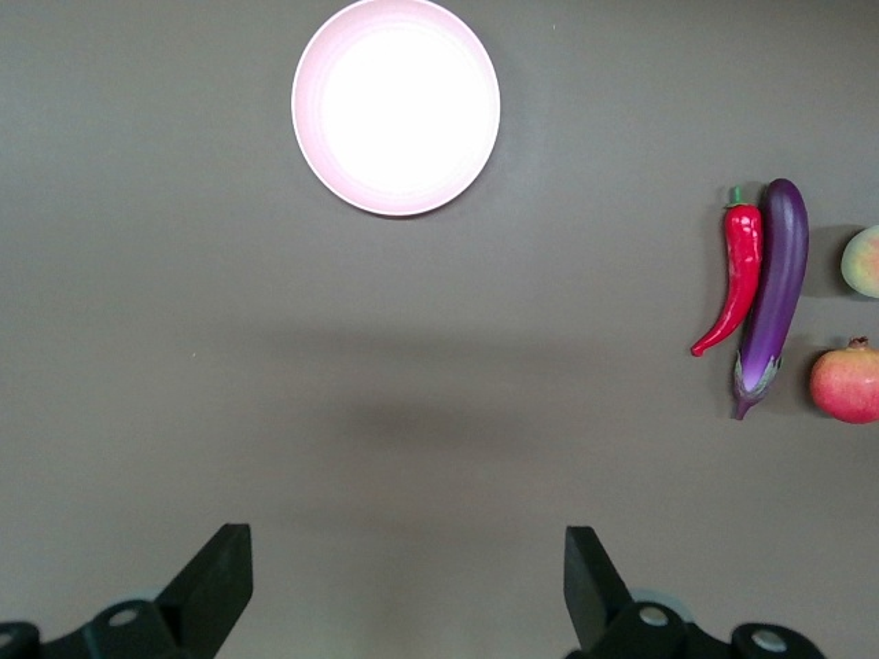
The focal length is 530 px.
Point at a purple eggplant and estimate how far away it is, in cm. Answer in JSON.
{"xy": [786, 220], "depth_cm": 51.1}
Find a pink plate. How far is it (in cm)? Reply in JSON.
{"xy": [394, 103], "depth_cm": 51.5}
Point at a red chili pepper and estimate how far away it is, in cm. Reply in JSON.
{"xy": [743, 223], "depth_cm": 52.0}
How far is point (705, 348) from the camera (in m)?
0.56
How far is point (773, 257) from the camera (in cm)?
52.2
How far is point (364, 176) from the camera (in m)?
0.53
